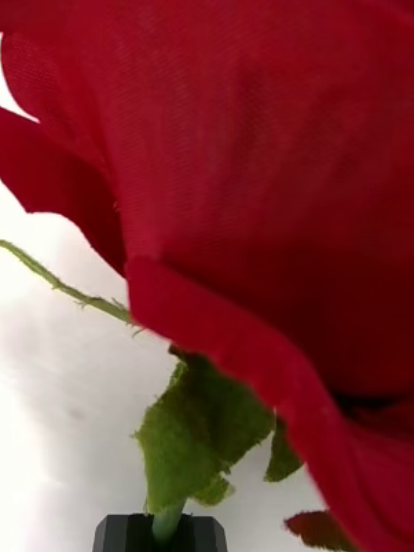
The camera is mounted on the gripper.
Operator: Where along the depth axis is the spot at pixel (21, 351), counting from the camera, in inches?
Robot: Approx. 5.2 inches
Operator: Give the depth of the spot at pixel (17, 415) relative to the camera. In inches, please.
Robot: Approx. 5.2 inches
Operator: Would the spot at pixel (98, 393) be more than 8.1 inches from the camera in this shot? True or false?
Robot: False
